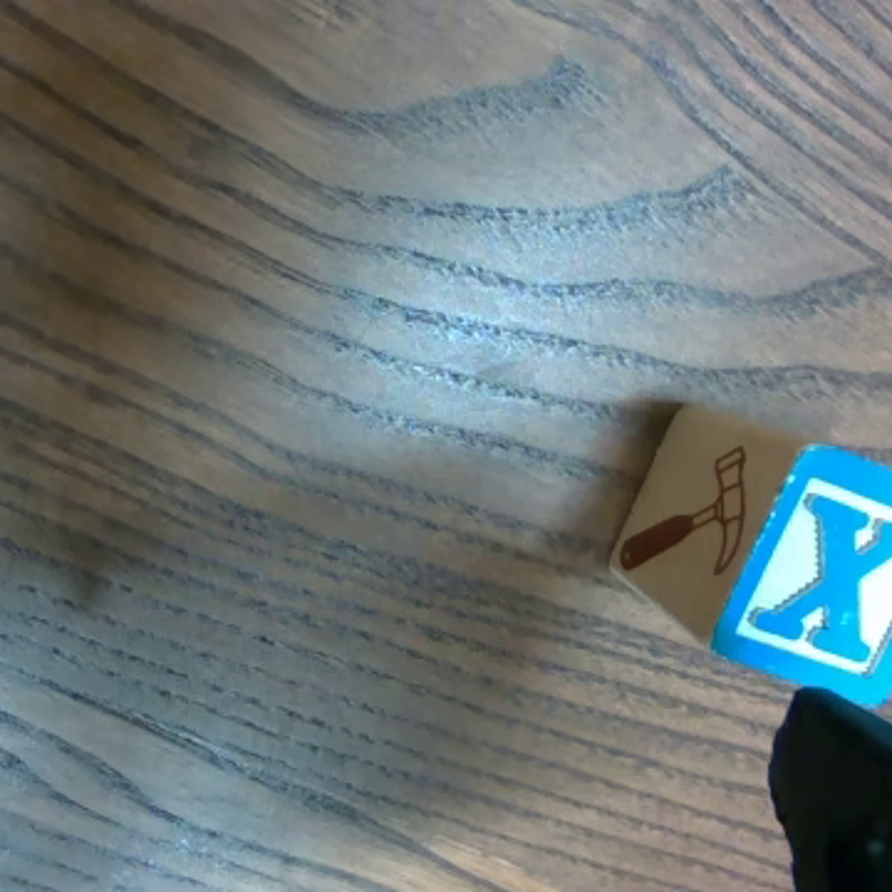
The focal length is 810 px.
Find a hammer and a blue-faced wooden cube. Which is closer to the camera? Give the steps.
Hammer: pixel (647, 543), depth ~ 12.5 cm
Blue-faced wooden cube: pixel (796, 546), depth ~ 10.5 cm
Compare the depths: 10.5 < 12.5
Closer: blue-faced wooden cube
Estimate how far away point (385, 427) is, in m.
0.125
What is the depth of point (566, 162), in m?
0.121
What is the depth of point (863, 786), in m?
0.074
